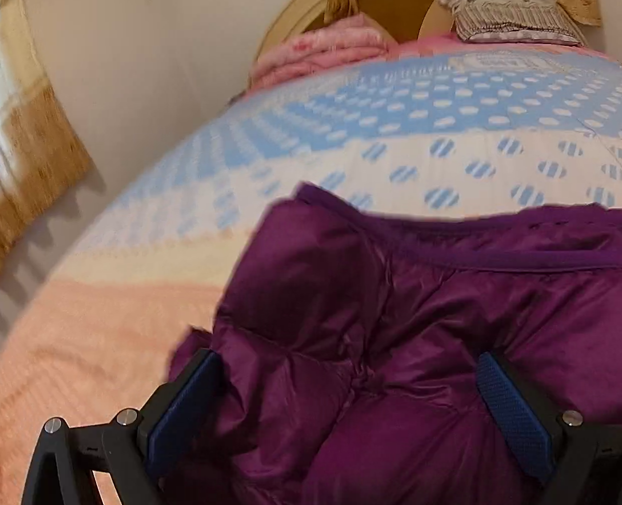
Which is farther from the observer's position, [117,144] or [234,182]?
[117,144]

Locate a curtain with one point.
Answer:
[0, 158]

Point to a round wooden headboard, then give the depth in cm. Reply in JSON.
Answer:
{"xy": [395, 3], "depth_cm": 107.5}

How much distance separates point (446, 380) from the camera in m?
0.092

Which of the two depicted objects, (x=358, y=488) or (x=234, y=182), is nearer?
(x=358, y=488)

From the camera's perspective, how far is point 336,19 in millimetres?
1212

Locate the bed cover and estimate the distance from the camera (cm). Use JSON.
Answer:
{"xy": [445, 128], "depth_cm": 31.8}

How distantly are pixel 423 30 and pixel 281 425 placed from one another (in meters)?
1.625

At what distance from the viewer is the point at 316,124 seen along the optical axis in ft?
1.566

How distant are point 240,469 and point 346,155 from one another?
319 millimetres

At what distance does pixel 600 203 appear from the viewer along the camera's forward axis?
0.154 m

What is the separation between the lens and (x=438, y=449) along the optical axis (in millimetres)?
73

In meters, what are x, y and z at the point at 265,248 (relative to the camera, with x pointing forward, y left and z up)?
(0.110, 0.016, 0.001)

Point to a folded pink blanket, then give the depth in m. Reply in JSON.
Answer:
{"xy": [325, 48], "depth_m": 1.003}

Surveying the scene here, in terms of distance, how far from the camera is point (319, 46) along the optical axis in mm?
1002

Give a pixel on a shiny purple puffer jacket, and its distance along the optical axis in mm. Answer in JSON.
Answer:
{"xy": [495, 298], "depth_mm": 93}

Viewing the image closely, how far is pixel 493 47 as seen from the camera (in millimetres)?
754

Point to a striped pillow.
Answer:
(510,13)

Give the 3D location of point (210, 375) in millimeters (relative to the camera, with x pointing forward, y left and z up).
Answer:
(93, 35, -40)

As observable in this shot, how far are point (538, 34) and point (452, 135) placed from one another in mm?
1109

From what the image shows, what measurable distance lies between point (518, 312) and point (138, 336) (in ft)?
0.885

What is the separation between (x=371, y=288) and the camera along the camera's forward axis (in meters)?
0.112

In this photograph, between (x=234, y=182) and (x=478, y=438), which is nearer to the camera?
(x=478, y=438)
